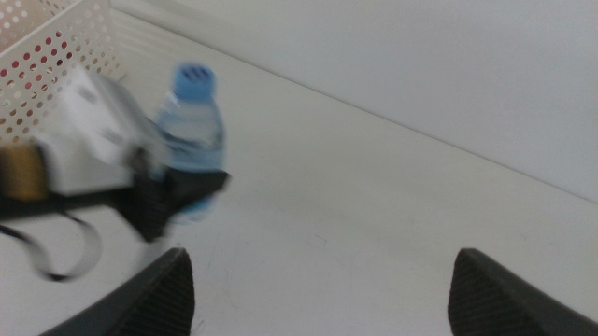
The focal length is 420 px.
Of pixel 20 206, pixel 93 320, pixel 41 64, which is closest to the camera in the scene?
pixel 93 320

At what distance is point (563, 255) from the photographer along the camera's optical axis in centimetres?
48.4

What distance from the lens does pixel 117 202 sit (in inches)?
12.17

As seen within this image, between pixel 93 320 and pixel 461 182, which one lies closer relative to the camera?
pixel 93 320

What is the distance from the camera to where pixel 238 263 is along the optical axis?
0.461m

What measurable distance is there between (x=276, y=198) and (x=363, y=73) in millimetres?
206

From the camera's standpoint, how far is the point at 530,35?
1.385 ft

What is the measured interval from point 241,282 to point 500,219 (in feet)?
1.035

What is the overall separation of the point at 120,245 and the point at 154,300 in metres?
0.412

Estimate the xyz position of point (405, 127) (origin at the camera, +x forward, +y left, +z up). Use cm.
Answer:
(59.6, -15.8, 6.0)

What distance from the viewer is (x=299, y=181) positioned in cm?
53.2

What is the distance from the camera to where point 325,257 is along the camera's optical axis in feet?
1.544

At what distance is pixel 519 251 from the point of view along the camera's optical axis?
485mm

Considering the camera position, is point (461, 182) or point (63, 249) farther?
point (461, 182)

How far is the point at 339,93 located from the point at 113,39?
325mm

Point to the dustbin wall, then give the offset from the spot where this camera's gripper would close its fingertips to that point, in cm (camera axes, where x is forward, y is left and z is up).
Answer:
[56,56], offset (38.4, 28.8, 16.7)

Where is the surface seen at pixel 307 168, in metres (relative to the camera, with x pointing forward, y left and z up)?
(0.545, -0.020, 0.002)

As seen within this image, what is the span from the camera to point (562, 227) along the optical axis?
0.507 meters
